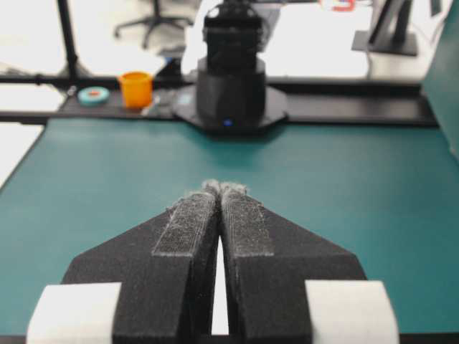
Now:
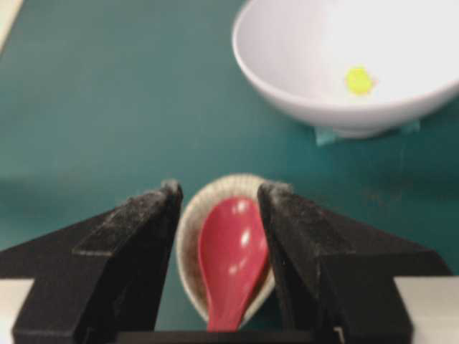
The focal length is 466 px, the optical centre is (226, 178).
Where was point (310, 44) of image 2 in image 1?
[220, 275]
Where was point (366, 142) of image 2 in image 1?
out of view
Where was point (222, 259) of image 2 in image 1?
out of view
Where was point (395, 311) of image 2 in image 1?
on the gripper
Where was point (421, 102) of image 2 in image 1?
out of view
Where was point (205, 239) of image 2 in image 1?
out of view
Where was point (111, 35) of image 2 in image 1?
[81, 217]
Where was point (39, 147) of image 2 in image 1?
out of view
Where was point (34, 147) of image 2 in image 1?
out of view
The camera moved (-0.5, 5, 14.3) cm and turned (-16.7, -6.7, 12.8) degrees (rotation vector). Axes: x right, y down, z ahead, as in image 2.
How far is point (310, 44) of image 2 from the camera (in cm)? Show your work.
In image 1: (220, 275)
Lens distortion: small
Without the rotation = (220, 275) rotated by (16.7, 6.7, -12.8) degrees = (281, 132)
Parallax in y = 132 - 44 = 88 px
Pixels from centre = 132 - 178 = -46 px
Depth = (focal length × move down - pixels from centre × move ahead) / parallax = (466 × 5 - (-46) × 14.3) / 88 = (2330 - (-657.8)) / 88 = 2987.8 / 88 = 34.0 cm
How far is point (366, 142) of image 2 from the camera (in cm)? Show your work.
In image 1: out of view, so can't triangulate
Depth by eye ≈ 30.6 cm
